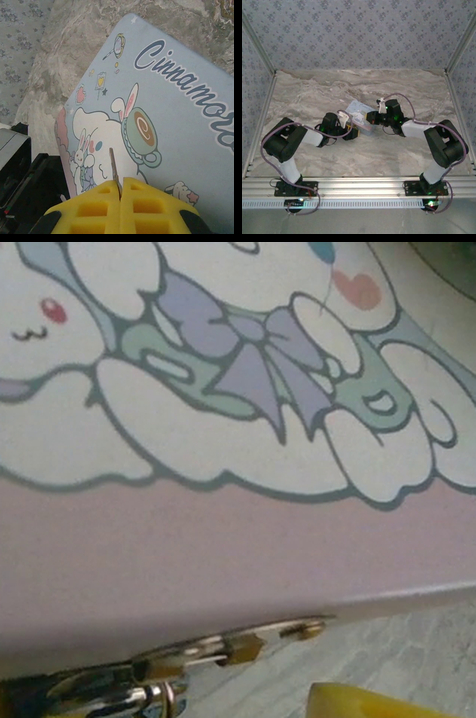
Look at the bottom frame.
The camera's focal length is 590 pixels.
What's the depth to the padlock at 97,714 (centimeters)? 8 cm
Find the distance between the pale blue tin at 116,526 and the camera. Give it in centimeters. 6 cm
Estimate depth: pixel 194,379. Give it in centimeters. 7 cm
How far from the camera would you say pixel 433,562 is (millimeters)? 80 mm
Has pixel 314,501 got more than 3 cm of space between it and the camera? yes
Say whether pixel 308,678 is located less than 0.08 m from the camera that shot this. no
